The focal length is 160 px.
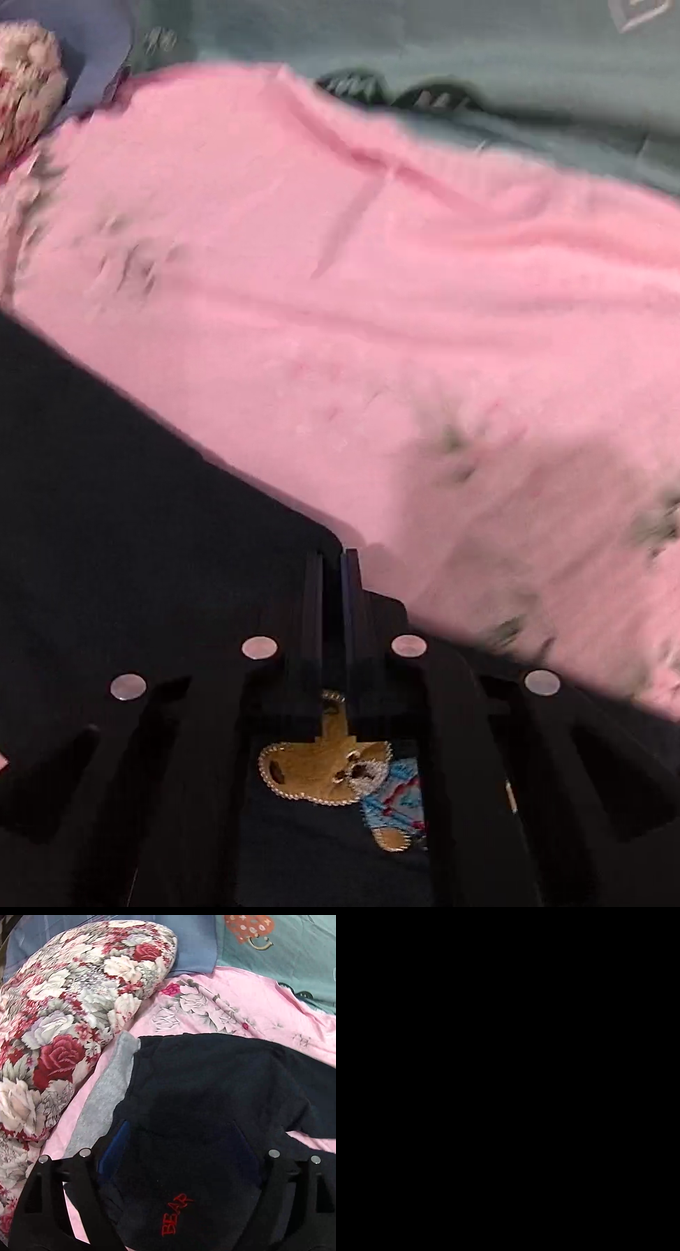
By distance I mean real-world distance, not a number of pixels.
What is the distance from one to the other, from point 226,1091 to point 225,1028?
14.3cm

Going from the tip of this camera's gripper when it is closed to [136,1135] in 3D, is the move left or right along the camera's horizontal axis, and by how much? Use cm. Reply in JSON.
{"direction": "left", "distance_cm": 4.2}

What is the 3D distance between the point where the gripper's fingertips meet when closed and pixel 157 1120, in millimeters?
43

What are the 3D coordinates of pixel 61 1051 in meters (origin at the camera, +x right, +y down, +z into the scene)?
(-0.137, -0.039, 0.166)

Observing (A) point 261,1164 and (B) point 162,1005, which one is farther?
(B) point 162,1005

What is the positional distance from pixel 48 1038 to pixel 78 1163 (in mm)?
165

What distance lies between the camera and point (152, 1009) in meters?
0.310

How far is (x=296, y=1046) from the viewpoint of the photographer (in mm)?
237

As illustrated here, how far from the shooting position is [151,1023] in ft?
0.925

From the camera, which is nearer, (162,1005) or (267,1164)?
(267,1164)

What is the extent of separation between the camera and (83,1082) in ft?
0.709

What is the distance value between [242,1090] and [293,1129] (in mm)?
95

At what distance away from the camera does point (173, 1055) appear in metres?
0.203

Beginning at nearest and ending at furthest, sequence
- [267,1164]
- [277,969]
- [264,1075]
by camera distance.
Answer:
[267,1164], [264,1075], [277,969]

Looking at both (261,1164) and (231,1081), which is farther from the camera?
(231,1081)

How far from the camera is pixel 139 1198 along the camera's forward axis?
11.9cm

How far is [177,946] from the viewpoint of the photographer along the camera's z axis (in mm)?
338

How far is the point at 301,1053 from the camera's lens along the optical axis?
0.214 meters

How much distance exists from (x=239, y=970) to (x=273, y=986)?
0.380 feet

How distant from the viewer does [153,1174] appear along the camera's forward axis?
0.132 metres

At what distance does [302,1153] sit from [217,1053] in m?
0.170

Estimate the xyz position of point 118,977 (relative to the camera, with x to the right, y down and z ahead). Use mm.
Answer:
(-90, -183, 225)

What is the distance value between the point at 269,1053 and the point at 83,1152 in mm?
261

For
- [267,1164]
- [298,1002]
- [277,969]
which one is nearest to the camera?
[267,1164]

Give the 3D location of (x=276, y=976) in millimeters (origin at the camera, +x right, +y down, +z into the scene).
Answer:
(345, -347, 338)

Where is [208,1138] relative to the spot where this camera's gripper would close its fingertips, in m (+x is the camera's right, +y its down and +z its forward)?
(0.031, 0.023, 0.016)

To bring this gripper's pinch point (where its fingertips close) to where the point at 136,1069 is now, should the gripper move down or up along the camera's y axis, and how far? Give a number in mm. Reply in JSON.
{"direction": "up", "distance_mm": 50}
